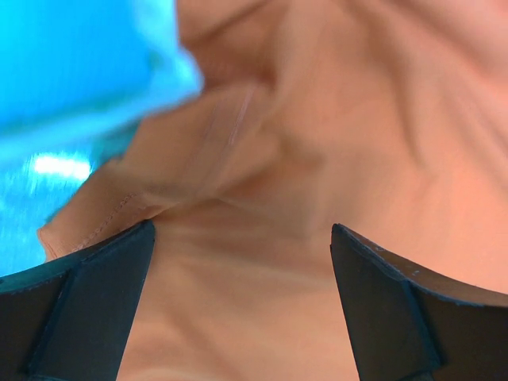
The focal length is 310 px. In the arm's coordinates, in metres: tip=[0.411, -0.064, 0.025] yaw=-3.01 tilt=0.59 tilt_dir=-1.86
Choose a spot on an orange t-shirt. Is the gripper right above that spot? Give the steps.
Orange t-shirt: pixel (353, 113)
Going straight down, the gripper lands at: (235, 218)
Offset right in the image ~ 0.061 m
Offset up in the image ~ 0.052 m
Image right, in the arm's axes = (cos(yaw), sin(yaw)) = (cos(-3.01), sin(-3.01)) = (-0.991, -0.131)
Image up, in the arm's axes = (-sin(yaw), cos(yaw)) = (0.131, -0.991)
Move = offset right * image right + offset up * image up = 0.061 * (-0.991, -0.131) + 0.052 * (0.131, -0.991) = (-0.054, -0.060) m
New position = tip + move = (0.411, -0.064) + (-0.054, -0.060) = (0.357, -0.124) m
Length of the move = sqrt((-0.054)**2 + (-0.060)**2) = 0.081 m
Lined up (within 0.02 m)? 0.081 >= 0.02, so no
